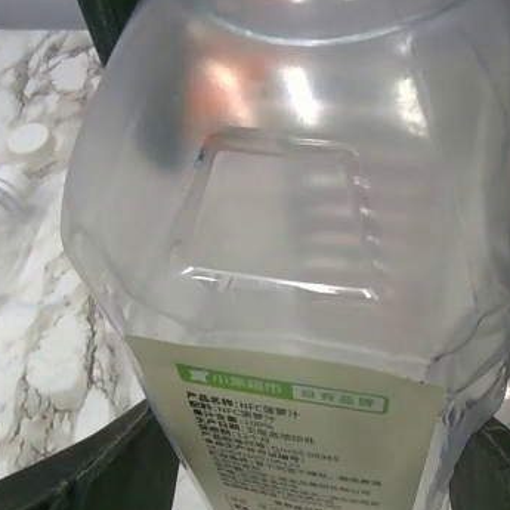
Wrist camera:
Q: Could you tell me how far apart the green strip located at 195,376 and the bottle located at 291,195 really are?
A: That's roughly 3.5 centimeters.
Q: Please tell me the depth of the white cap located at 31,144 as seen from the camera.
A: About 52.0 centimeters.
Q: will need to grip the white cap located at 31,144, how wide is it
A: Roughly 4.3 centimeters.
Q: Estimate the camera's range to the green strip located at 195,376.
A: Roughly 10.1 centimeters from the viewpoint.
